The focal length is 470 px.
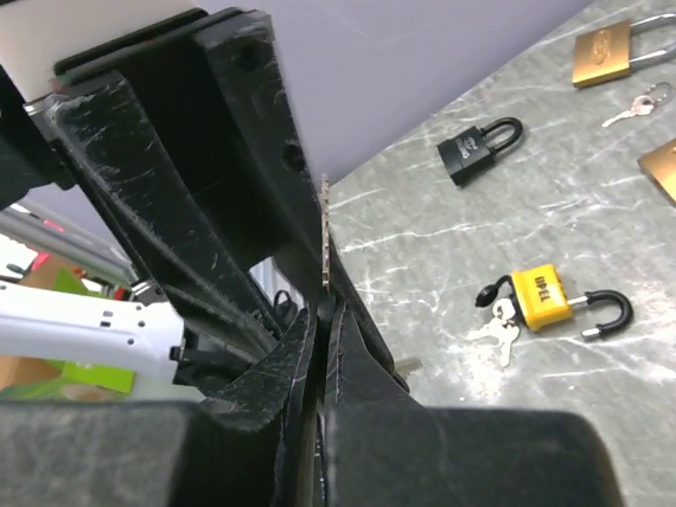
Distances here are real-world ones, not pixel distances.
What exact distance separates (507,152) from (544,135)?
1.58 inches

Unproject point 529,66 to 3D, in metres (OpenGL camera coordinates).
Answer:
(0.220, 0.215, -0.533)

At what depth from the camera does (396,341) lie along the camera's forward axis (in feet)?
1.548

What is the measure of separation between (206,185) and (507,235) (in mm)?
353

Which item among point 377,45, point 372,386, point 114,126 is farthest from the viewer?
point 377,45

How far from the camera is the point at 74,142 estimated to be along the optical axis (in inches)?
4.70

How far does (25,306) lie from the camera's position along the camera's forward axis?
387 mm

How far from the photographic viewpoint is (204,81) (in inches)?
5.58

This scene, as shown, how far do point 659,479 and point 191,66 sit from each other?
35.6 centimetres

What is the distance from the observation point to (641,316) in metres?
0.342

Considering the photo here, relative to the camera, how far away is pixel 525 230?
0.438m

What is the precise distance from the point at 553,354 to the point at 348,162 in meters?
0.405

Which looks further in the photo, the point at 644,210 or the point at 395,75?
the point at 395,75

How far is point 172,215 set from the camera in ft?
0.452

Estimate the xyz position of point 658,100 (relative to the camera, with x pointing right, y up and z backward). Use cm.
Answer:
(28.8, 13.8, -41.2)

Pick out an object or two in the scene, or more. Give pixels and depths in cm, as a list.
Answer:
- loose key [638,101]: 42.4 cm
- black padlock [478,148]: 49.0 cm
- yellow padlock [546,301]: 36.6 cm

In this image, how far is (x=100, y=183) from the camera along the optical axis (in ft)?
0.414
